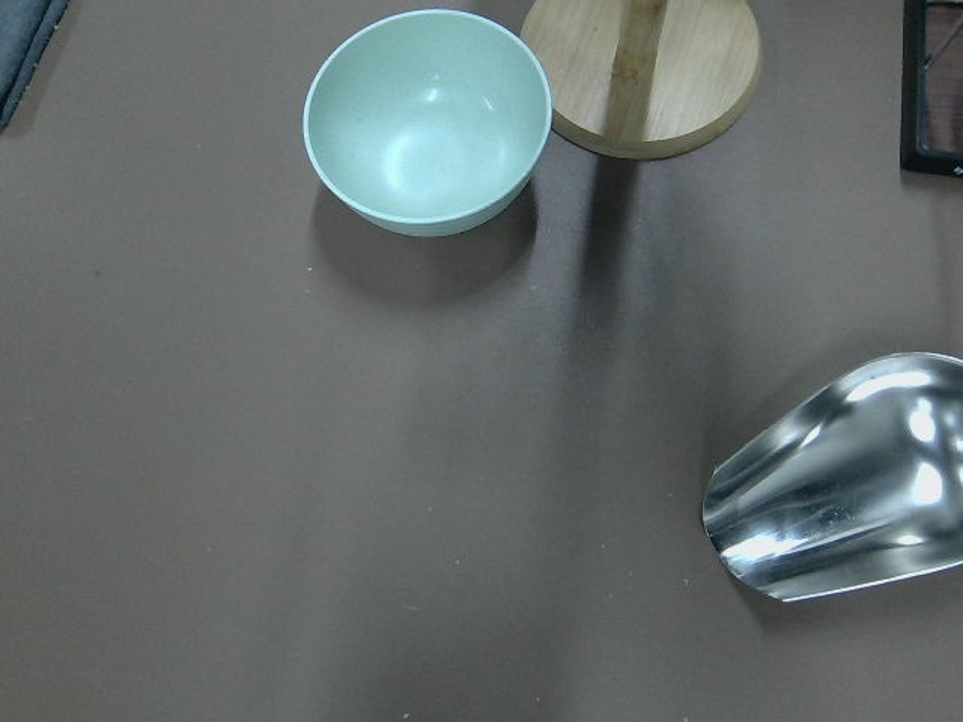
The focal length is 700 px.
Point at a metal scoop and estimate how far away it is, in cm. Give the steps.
Location: (840, 500)
Edges: (821, 390), (865, 585)
Apparent size = sqrt((865 - 821)^2 + (585 - 390)^2) = 200 px
Physical size ≈ 9.3 cm
Depth = focal length * physical size / apparent size = 700 * 9.3 / 200 = 32.6 cm
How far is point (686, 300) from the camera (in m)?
0.393
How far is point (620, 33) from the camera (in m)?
0.423
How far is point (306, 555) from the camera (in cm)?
36.5
